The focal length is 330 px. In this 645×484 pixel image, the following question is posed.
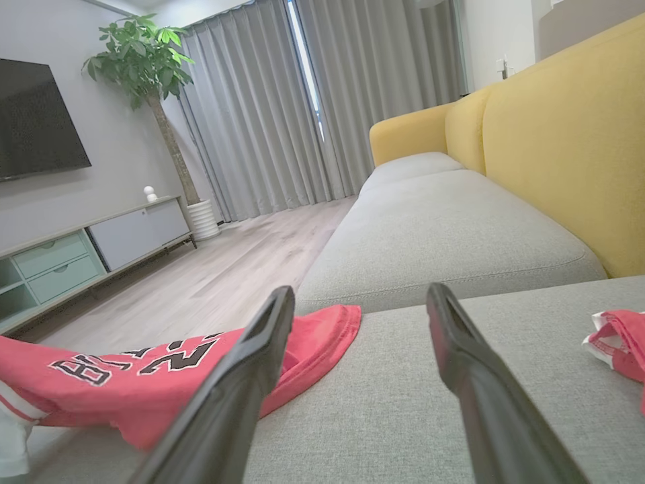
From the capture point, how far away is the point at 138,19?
3.049 metres

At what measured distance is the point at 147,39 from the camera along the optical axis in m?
3.048

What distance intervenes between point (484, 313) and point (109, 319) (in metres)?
2.066

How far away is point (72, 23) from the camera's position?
2.794m

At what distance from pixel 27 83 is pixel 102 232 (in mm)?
1073

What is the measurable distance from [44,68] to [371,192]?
2524mm

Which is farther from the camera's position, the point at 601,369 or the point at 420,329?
the point at 420,329

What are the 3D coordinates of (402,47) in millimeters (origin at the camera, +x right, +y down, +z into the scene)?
(755, -1833, 3202)

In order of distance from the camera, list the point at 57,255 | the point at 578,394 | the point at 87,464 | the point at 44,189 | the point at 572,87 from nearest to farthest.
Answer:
the point at 578,394
the point at 87,464
the point at 572,87
the point at 57,255
the point at 44,189

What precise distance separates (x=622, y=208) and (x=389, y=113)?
3175 mm

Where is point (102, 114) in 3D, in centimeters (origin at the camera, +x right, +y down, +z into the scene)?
(-177.6, -102.6, 291.4)

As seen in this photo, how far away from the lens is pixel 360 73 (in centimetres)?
335.6

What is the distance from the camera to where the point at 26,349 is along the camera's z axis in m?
0.330

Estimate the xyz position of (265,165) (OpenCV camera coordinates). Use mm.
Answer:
(-623, -840, 3861)

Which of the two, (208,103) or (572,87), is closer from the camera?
(572,87)

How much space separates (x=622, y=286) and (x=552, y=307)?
0.348ft

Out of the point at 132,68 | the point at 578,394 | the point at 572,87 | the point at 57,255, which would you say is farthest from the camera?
the point at 132,68

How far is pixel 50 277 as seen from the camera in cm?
194.5

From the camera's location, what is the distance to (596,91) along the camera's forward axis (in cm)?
51.1

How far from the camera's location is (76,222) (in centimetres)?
251.8

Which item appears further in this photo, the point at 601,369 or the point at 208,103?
the point at 208,103

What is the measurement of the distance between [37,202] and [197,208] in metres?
1.216

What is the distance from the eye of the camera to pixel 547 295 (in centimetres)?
36.1
